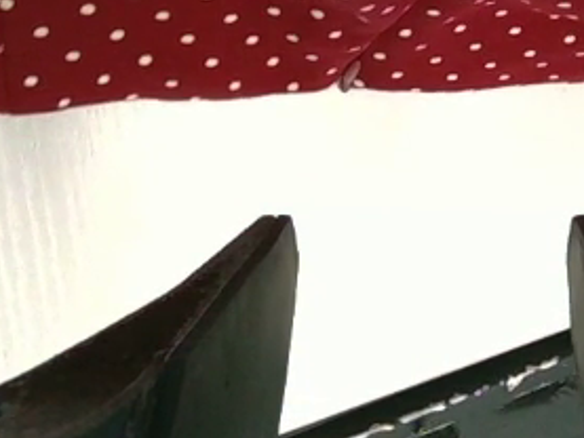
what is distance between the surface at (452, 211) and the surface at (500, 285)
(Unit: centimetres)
3.8 cm
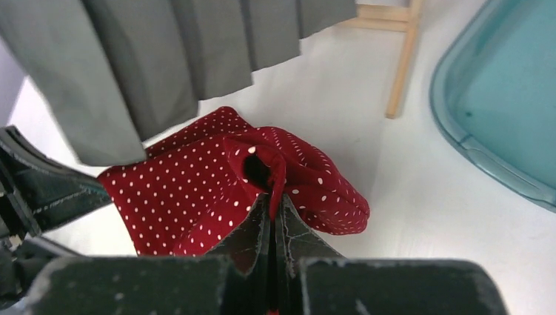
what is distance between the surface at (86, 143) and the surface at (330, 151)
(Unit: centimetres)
30.8 cm
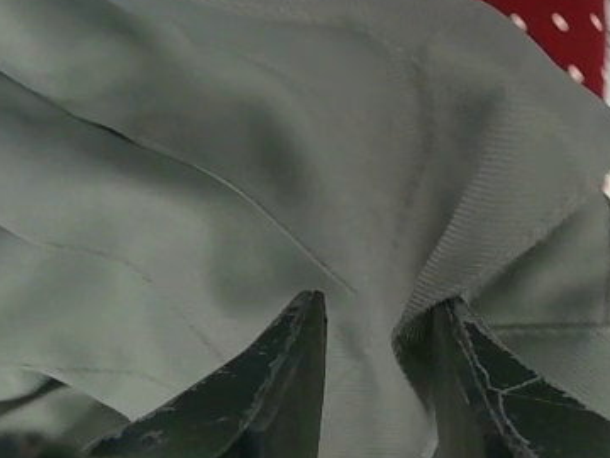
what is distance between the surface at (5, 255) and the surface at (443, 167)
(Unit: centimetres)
11.7 cm
